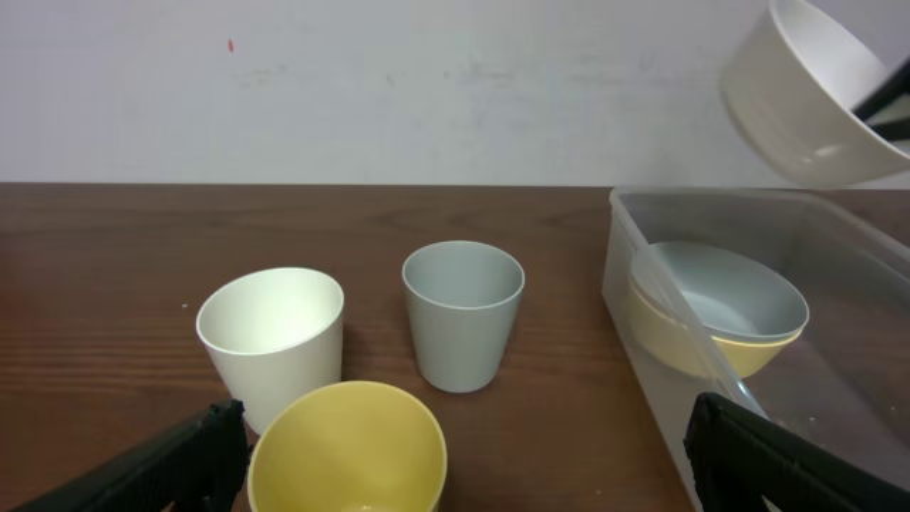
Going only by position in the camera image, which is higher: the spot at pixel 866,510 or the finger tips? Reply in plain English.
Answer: In the camera image, the finger tips appear higher than the spot at pixel 866,510.
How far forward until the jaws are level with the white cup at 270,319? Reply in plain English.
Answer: Roughly 17.4 centimetres.
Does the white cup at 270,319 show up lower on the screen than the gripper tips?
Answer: No.
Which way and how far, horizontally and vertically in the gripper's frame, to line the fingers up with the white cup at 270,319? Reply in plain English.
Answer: The in-plane displacement from the gripper axis to the white cup at 270,319 amounts to 11.9 centimetres to the left and 9.2 centimetres down.
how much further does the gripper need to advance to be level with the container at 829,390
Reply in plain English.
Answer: 18.3 centimetres or so.
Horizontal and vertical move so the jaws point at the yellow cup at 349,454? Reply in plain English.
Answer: It needs 5.3 centimetres to the left and 11.5 centimetres down.
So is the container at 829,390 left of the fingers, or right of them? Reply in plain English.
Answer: I'd say right.
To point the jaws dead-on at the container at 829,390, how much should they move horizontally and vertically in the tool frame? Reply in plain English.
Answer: The in-plane displacement from the gripper axis to the container at 829,390 amounts to 26.7 centimetres to the right and 15.8 centimetres down.
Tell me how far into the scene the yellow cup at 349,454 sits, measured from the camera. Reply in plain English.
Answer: The yellow cup at 349,454 sits about 22.6 centimetres away.
